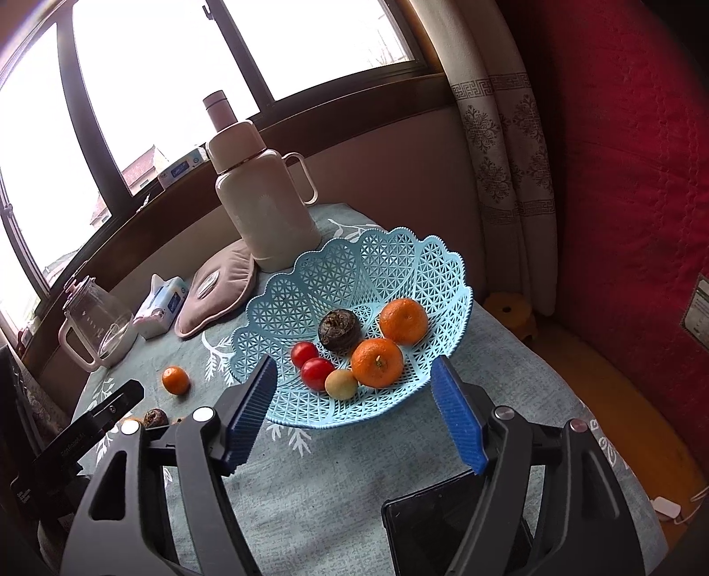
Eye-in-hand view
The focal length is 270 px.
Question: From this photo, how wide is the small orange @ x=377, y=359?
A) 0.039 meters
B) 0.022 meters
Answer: A

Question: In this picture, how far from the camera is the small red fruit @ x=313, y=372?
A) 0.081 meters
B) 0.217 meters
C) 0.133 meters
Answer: B

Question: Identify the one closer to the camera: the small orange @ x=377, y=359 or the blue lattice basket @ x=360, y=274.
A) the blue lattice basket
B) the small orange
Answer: B

